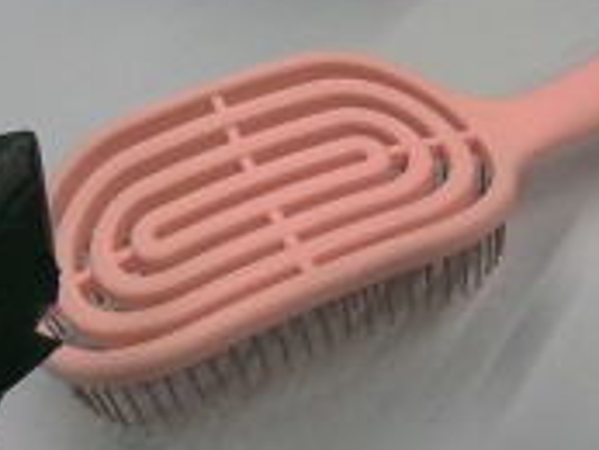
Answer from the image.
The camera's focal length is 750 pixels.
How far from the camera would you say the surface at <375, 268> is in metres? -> 0.149
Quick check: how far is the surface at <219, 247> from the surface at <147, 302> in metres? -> 0.019
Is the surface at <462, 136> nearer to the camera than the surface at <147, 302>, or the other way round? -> surface at <147, 302>
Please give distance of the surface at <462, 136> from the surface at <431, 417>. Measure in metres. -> 0.068
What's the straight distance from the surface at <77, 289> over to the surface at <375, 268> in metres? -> 0.064
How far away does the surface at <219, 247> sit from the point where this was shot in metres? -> 0.161
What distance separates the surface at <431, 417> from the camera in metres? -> 0.161
